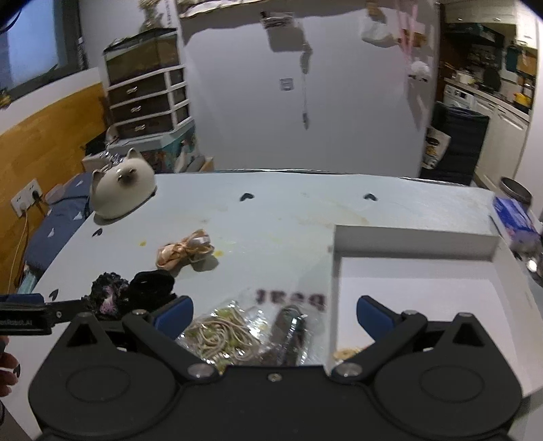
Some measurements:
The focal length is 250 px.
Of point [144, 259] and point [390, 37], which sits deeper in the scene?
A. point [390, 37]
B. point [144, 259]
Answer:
A
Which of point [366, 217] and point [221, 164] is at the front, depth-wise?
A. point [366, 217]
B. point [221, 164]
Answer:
A
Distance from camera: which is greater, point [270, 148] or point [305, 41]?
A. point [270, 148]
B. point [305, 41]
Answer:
A
